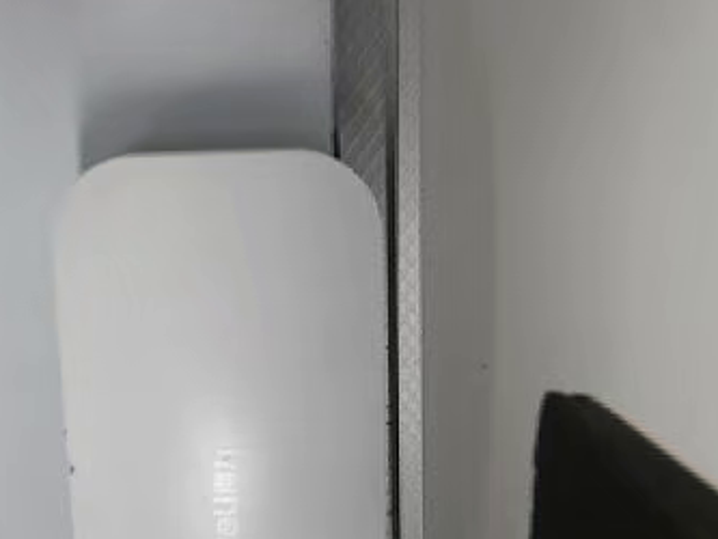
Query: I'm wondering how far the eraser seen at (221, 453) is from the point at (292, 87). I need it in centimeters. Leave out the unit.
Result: 8.3
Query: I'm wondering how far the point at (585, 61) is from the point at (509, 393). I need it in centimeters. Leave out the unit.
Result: 7.5
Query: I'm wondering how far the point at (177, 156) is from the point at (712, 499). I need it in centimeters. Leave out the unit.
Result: 14.3
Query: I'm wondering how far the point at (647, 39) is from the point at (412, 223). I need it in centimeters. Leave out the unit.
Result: 6.0
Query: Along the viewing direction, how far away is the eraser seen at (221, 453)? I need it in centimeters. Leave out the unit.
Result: 23.7
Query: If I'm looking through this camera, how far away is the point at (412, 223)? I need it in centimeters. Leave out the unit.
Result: 23.3
